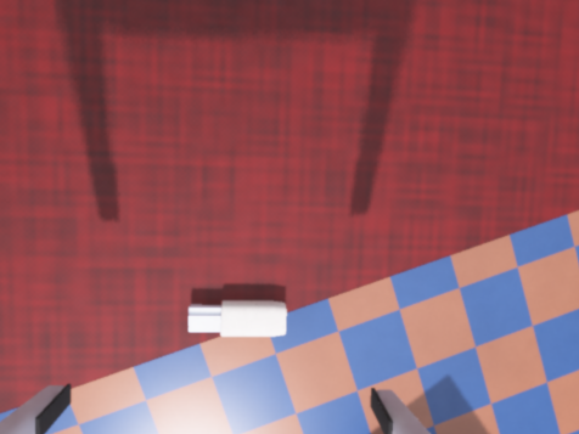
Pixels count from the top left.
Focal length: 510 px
Prompt: Length of the straight line joining the plug at (240, 319) and point (246, 280)?
Response: About 0.8 inches.

Prompt: How far is point (485, 77) from point (223, 418)?
Response: About 8.6 inches.

Prompt: If I'm looking through this camera, how far away is point (246, 280)?
Response: About 9.8 inches.

Prompt: What's the depth to point (265, 234)?
Response: About 9.8 inches.

